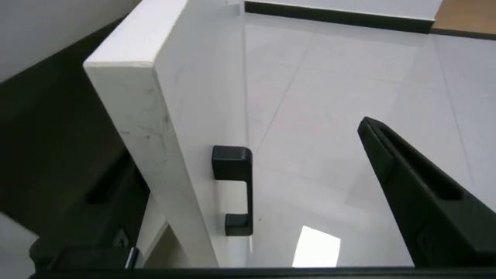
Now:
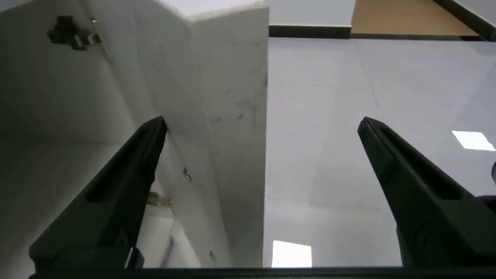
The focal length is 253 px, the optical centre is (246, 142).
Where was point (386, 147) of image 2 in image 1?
on the gripper
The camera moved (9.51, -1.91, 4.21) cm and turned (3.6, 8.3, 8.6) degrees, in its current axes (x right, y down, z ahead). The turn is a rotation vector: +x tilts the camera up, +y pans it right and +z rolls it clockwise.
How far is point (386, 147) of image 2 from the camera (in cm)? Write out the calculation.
In image 1: it moves with the camera, so can't triangulate
Estimated depth ≈ 10.0 cm
